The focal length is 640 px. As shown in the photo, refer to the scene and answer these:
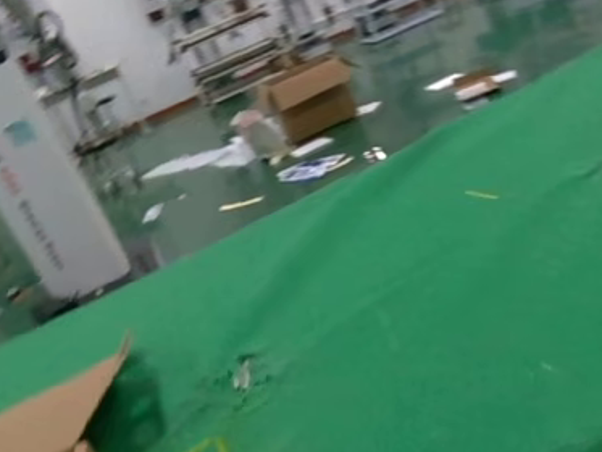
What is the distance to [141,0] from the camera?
599.2 centimetres

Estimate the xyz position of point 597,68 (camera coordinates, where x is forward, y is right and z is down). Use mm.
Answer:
(865, 415, -220)

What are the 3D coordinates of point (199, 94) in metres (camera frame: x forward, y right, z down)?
(6.176, -0.960, -1.251)

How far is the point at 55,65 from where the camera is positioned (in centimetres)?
228.9

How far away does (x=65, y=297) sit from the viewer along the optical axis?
2214 mm

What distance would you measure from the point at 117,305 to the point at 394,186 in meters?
0.35

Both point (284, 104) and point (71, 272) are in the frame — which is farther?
point (284, 104)

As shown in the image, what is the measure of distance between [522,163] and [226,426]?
429mm

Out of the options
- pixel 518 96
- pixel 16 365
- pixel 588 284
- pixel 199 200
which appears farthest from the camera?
pixel 199 200

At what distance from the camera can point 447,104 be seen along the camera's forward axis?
353.3 cm

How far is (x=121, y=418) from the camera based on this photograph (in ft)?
1.68

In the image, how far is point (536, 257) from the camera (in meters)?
0.49

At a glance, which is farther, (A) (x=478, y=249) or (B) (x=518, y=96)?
(B) (x=518, y=96)

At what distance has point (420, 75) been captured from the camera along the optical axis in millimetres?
4382

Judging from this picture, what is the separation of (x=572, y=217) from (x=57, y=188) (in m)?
1.90

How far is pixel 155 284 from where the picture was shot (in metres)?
0.76

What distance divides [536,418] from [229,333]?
11.96 inches

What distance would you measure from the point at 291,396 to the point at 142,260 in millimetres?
2013

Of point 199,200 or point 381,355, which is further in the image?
point 199,200

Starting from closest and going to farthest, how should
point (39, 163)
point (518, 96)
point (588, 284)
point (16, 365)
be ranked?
point (588, 284)
point (16, 365)
point (518, 96)
point (39, 163)

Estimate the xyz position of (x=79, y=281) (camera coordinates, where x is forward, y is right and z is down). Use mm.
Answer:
(2222, -758, 193)

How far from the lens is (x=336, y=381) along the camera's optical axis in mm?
447

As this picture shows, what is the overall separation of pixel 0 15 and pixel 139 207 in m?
1.91
